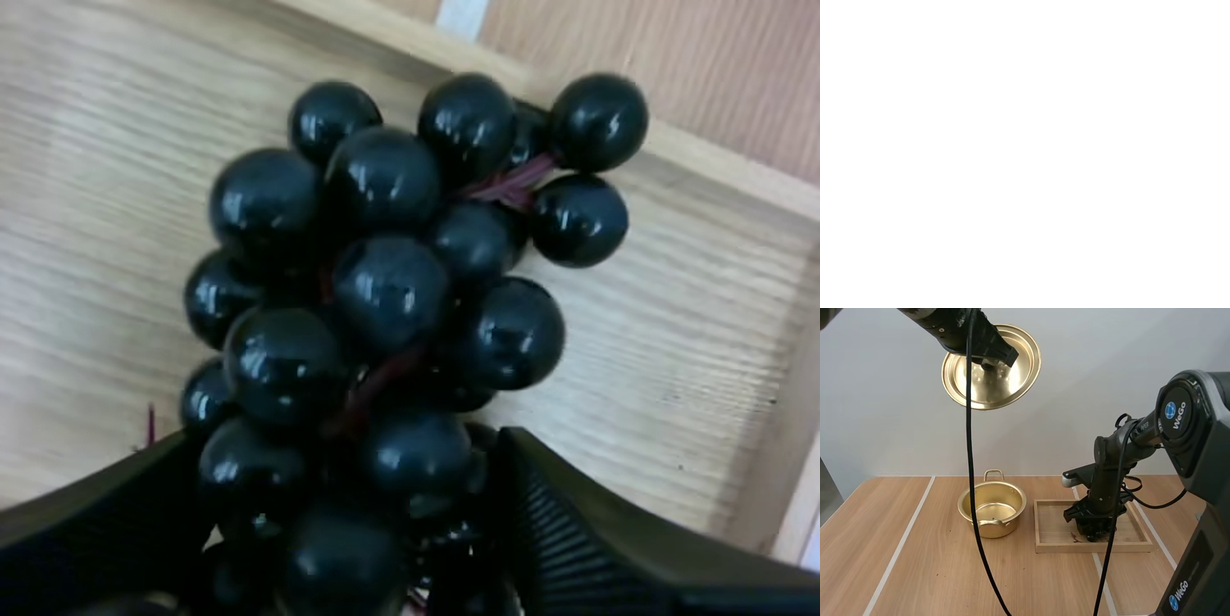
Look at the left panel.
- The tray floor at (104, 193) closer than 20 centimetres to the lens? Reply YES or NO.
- YES.
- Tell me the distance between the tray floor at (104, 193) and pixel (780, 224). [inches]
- I get 7.1 inches.
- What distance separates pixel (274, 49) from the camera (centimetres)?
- I'd say 12.3 centimetres.
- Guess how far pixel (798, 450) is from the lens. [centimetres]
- Depth: 13.4 centimetres.
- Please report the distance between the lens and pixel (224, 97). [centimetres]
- It's about 12.4 centimetres away.
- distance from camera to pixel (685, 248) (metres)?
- Depth: 0.138 metres.
